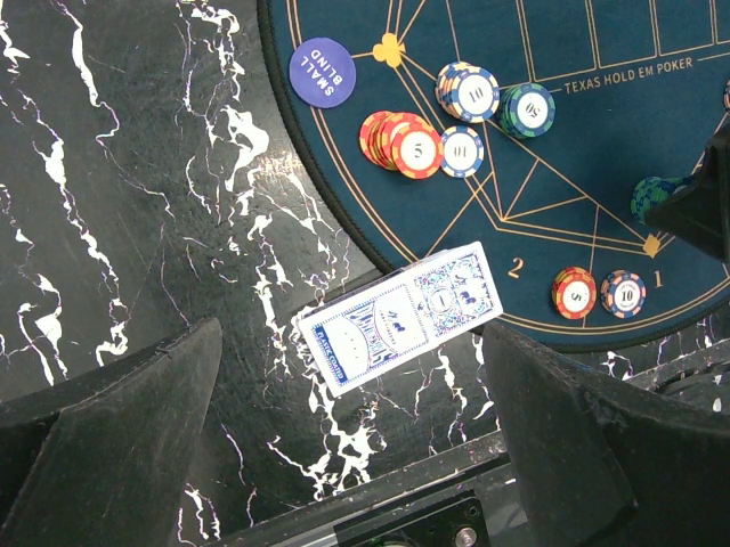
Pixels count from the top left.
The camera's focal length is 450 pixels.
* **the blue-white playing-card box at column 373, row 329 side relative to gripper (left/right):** Right
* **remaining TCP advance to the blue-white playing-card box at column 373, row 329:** 4 inches
